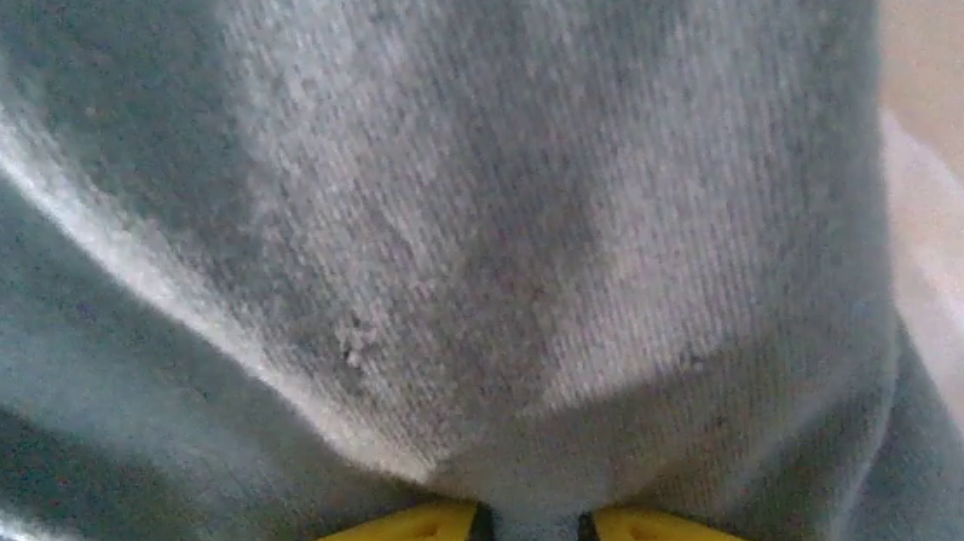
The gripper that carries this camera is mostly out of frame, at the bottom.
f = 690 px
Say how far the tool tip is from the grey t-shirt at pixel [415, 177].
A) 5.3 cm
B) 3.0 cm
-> A)
